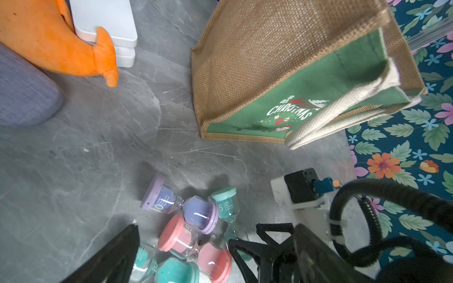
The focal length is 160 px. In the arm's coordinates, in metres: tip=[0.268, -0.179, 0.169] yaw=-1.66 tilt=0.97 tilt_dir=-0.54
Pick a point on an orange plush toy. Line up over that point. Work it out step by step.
Orange plush toy: at (36, 27)
Where the gripper would land: (159, 218)
Error right in the picture: about -0.153 m
Error up in the picture: about 0.170 m
Picture right, in the arm's axes = (cos(yaw), sin(yaw)) = (cos(-1.66), sin(-1.66)) = (-0.089, -0.996)
Picture up, in the arm's axes = (-sin(yaw), cos(yaw)) = (0.996, -0.089)
Move = error right * picture right + error up * picture up = -0.153 * (-0.089, -0.996) + 0.170 * (0.996, -0.089) = (0.183, 0.137) m
Target = tip + move = (0.268, -0.179) + (0.183, 0.137) = (0.451, -0.042) m
Length of the move = sqrt(0.183^2 + 0.137^2) = 0.229 m
Already lined up (within 0.02 m)? 0.229 >= 0.02, so no
